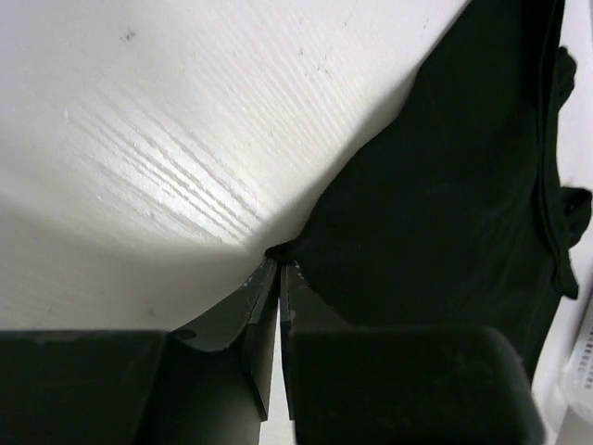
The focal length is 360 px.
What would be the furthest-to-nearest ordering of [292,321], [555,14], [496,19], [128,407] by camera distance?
[555,14] > [496,19] > [292,321] > [128,407]

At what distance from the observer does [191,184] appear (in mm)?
124

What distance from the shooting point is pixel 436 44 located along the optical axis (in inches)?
7.86

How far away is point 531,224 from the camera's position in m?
0.33

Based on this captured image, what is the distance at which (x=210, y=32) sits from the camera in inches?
4.68

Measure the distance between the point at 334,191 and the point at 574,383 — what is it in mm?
629

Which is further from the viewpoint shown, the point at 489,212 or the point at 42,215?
the point at 489,212

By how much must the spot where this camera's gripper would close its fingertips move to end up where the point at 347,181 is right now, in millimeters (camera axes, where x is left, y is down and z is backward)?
(-32, -38, -20)

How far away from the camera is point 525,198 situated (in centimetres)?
30.5

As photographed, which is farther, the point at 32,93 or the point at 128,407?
the point at 32,93

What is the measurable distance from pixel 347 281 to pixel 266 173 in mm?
70

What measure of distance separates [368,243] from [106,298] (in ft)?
0.40

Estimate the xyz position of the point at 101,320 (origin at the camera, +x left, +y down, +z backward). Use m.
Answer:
(0.059, 0.029, -0.113)

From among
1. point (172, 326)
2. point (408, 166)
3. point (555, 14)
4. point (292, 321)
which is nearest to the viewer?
point (292, 321)

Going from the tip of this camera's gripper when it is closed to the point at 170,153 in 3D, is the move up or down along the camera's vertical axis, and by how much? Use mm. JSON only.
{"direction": "up", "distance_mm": 41}

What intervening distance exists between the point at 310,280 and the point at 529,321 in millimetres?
313

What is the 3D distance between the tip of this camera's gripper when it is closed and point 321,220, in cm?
3.0

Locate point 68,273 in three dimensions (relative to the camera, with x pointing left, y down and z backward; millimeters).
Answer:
(65, 14, -105)

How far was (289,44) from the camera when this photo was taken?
139 millimetres

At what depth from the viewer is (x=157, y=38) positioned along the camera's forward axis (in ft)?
0.36

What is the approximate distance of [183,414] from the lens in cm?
4.0

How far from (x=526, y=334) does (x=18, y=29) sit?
44.3 cm

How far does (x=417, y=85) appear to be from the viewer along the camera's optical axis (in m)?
0.19

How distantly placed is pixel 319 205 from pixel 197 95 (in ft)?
0.23

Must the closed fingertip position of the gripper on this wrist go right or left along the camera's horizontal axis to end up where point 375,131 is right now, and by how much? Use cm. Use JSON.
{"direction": "right", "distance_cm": 4.8}

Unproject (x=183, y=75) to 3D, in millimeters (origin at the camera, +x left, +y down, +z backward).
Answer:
(34, -49, -116)

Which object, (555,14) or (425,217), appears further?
(555,14)
